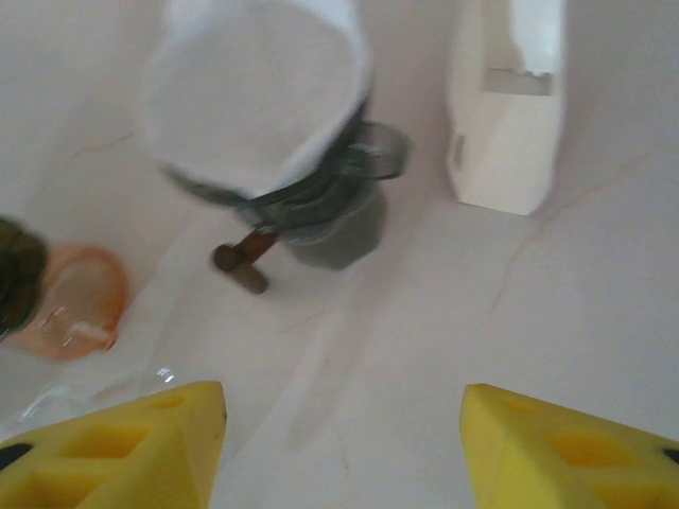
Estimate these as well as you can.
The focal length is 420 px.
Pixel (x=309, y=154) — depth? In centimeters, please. The depth is 16.1 cm.
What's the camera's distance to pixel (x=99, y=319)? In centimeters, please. The depth is 36.9 cm.
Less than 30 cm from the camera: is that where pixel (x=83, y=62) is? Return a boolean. False
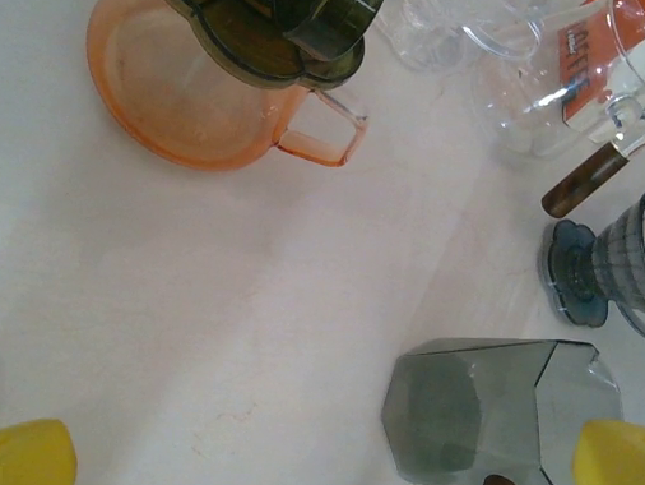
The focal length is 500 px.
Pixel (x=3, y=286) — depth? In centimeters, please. The depth is 19.3 cm.
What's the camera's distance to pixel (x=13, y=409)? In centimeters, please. The depth is 18.6 cm.
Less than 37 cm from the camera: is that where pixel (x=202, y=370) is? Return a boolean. True
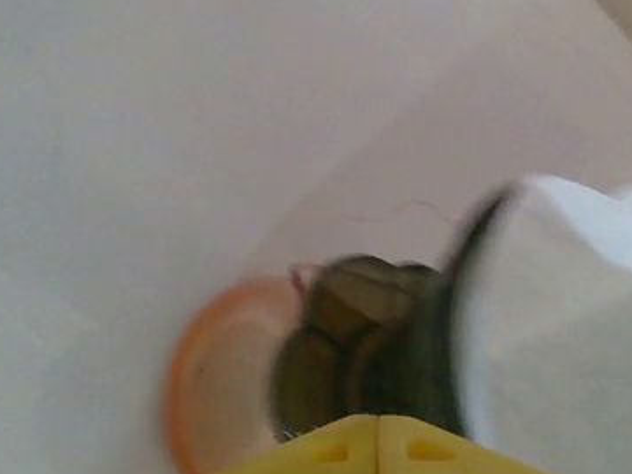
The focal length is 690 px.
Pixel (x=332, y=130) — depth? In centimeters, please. The depth is 36.3 cm.
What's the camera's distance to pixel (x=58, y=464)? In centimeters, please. The depth is 25.8 cm.
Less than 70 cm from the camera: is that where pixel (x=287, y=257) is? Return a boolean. True
